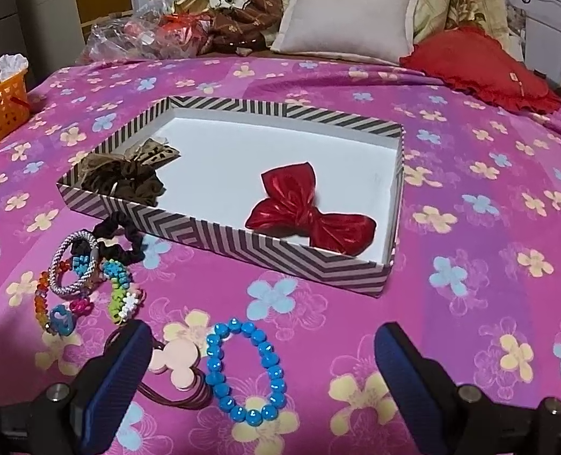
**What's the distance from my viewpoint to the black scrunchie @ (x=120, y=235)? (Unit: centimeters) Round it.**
28 centimeters

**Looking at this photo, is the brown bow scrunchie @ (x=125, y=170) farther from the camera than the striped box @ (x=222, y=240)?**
yes

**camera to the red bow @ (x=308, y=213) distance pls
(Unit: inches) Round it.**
10 inches

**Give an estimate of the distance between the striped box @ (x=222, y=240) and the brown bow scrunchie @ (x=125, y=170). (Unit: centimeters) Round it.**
14 centimeters

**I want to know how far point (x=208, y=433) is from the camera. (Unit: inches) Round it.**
6 inches

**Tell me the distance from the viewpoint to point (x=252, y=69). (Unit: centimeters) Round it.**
60 centimeters

